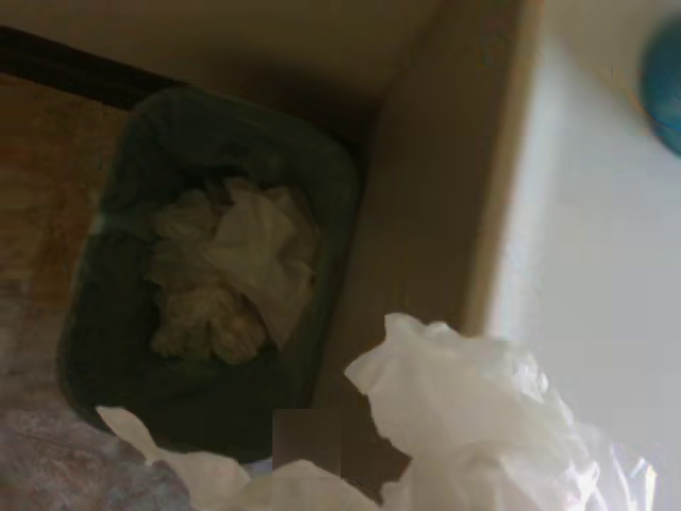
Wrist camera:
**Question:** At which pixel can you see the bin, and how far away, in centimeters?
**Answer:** (116,212), 73.7cm

